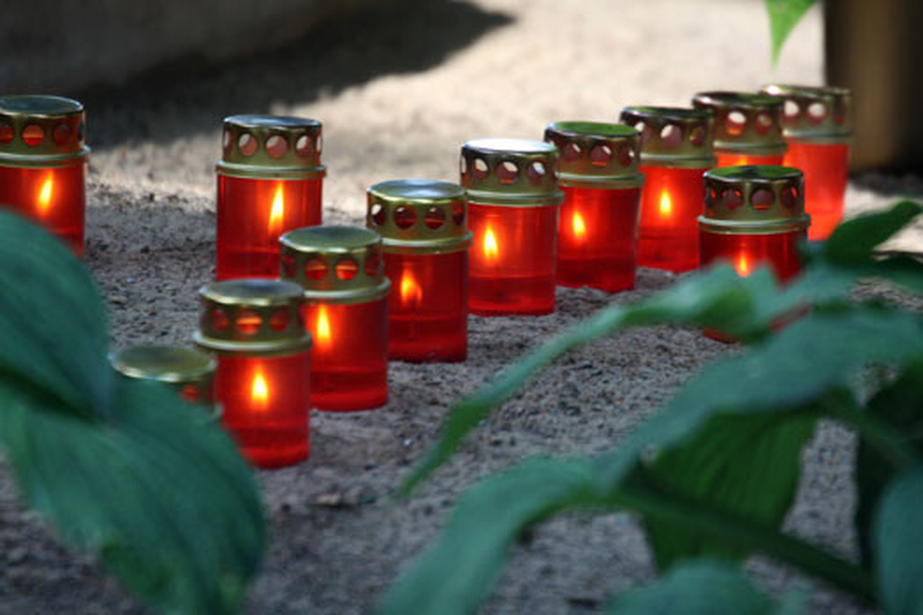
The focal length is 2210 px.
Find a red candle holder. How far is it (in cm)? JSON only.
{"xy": [259, 365], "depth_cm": 127.3}
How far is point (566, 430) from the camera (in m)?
1.368
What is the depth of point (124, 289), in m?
1.660
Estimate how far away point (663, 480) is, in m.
1.052
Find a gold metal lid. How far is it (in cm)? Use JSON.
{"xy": [252, 318], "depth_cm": 128.8}
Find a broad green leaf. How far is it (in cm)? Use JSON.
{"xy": [730, 478], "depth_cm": 105.5}
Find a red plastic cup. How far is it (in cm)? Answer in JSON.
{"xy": [511, 226], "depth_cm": 159.4}
